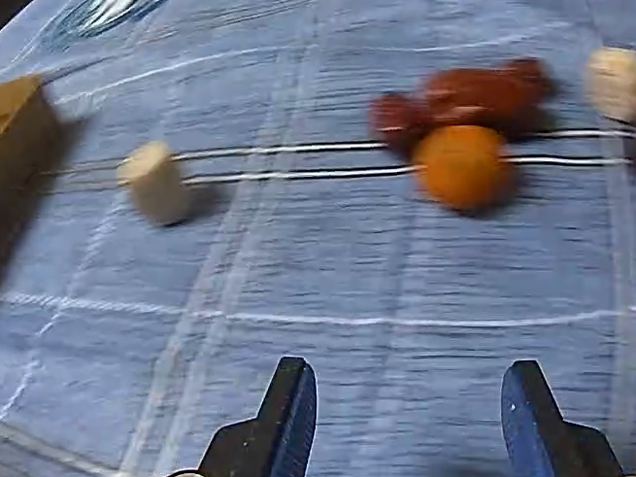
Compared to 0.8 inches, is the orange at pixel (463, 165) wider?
yes
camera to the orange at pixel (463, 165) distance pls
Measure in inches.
8.1 inches
